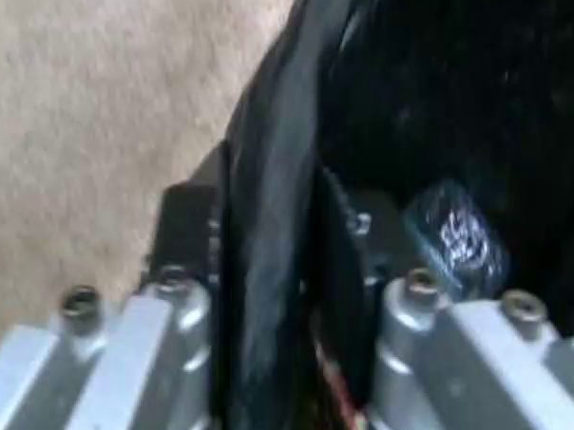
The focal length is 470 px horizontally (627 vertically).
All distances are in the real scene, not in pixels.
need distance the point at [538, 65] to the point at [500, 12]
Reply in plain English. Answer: As the crow flies, the point at [538, 65] to the point at [500, 12] is 0.03 m.
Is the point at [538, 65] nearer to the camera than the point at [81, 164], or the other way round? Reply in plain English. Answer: Between the point at [81, 164] and the point at [538, 65], the one more in the foreground is the point at [538, 65].
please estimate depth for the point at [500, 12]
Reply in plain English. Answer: The point at [500, 12] appears at a camera distance of 0.19 m.
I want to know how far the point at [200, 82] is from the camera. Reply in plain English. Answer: The depth at the point at [200, 82] is 0.41 m.
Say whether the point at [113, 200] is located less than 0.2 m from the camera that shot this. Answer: No
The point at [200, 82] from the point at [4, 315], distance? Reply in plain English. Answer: The Euclidean distance from the point at [200, 82] to the point at [4, 315] measures 0.21 m.
